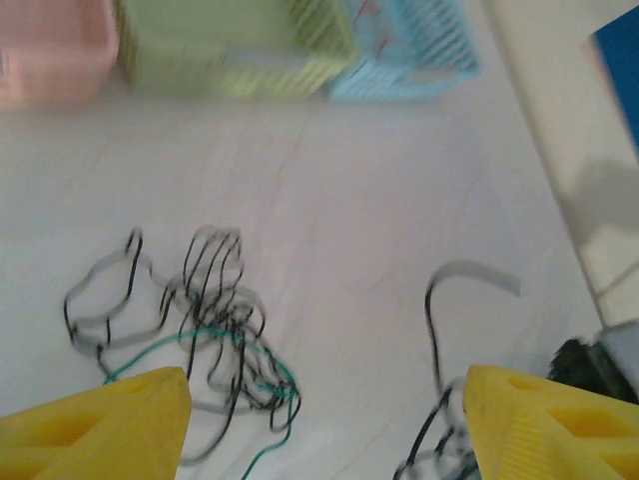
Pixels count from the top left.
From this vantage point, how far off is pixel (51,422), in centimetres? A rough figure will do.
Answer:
Approximately 7 centimetres.
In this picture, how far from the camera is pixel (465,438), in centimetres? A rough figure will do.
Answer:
Approximately 46 centimetres.
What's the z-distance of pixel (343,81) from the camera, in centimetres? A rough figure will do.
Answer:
Approximately 43 centimetres.
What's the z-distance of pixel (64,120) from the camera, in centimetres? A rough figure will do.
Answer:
Approximately 31 centimetres.
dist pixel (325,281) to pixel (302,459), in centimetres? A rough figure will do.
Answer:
Approximately 16 centimetres.
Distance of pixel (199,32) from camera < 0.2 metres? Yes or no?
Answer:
No.
